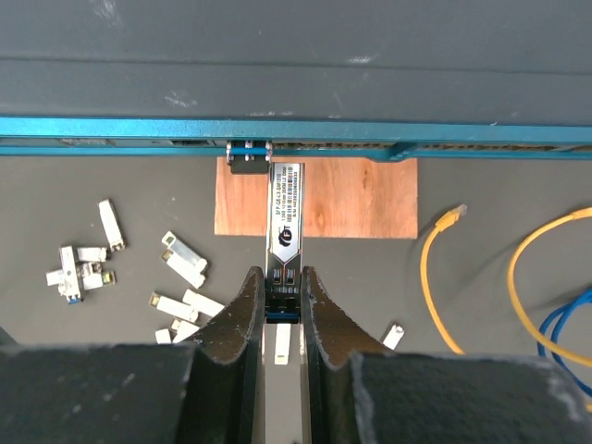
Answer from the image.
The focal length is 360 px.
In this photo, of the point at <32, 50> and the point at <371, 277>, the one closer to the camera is the point at <32, 50>.
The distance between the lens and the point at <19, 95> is 9.7 cm.
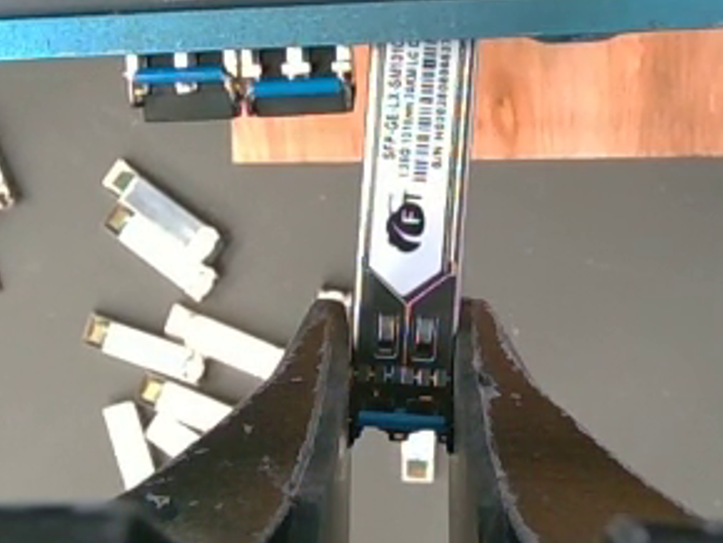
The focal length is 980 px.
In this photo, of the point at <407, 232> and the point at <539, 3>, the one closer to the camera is the point at <539, 3>.
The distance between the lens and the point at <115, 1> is 11.4 cm.
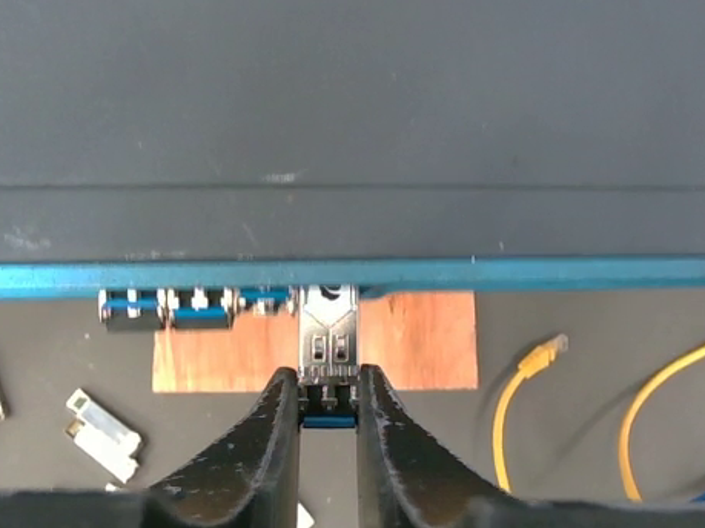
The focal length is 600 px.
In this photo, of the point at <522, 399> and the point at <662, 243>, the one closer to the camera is the point at <662, 243>.
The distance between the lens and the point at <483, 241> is 13.1 cm.
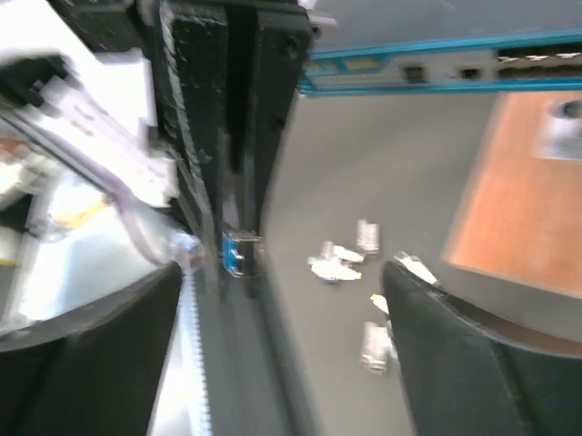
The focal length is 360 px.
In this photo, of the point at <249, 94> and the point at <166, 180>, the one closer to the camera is the point at <249, 94>.
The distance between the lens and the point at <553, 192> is 42.7 cm.
